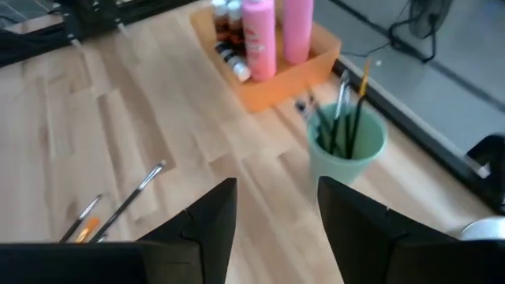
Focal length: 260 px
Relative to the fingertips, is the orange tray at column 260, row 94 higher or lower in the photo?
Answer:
higher
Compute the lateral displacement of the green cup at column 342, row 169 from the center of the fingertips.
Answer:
right 7.7 cm
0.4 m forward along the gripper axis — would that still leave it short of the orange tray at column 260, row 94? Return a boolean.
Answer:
false
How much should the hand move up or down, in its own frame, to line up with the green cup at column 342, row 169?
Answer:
down 6.3 cm
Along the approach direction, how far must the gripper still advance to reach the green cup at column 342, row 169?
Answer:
14.0 cm
